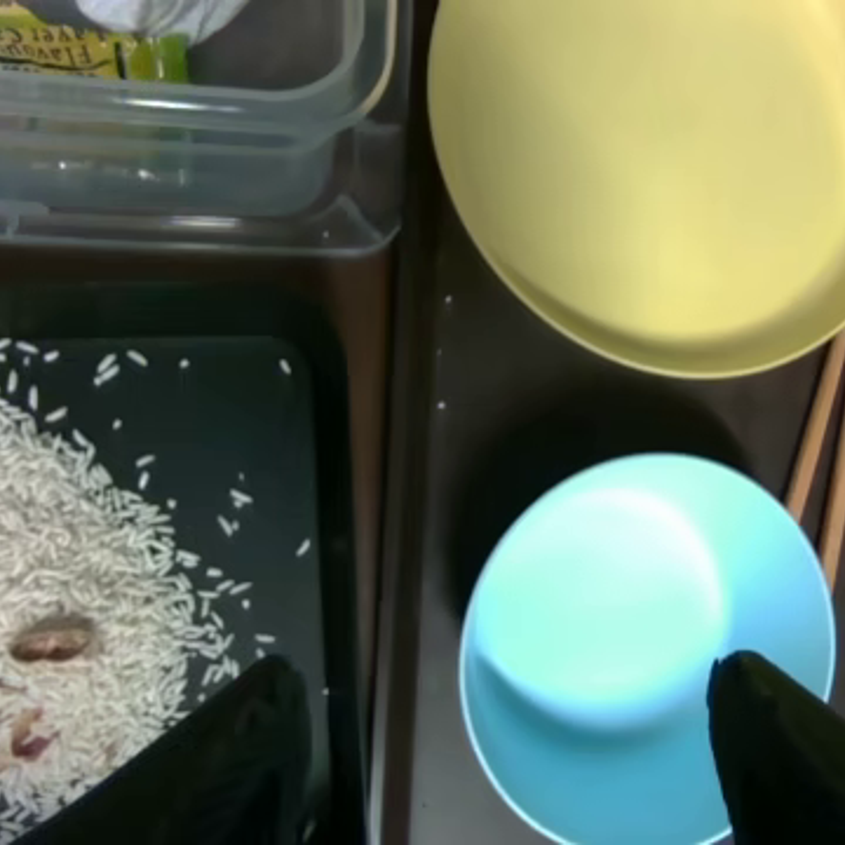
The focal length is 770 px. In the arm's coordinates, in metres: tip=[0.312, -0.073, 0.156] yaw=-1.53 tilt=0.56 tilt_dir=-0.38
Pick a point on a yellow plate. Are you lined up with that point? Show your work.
Yellow plate: at (677, 139)
Spot straight below the gripper: (376, 549)
Gap right in the picture ≈ 0.106 m
Gap up in the picture ≈ 0.148 m
Picture right, in the arm's axes = (cos(yaw), sin(yaw)) = (cos(-1.53), sin(-1.53)) = (0.041, -0.999)
Picture up, in the arm's axes = (-sin(yaw), cos(yaw)) = (0.999, 0.041)
Move = gap right × picture right + gap up × picture up = 0.106 × (0.041, -0.999) + 0.148 × (0.999, 0.041) = (0.152, -0.100) m
Target = tip + move = (0.312, -0.073) + (0.152, -0.100) = (0.464, -0.173) m
Length of the move = √(0.152² + (-0.100)²) = 0.182 m
Lined up (within 0.02 m)? 0.182 ≥ 0.02, so no
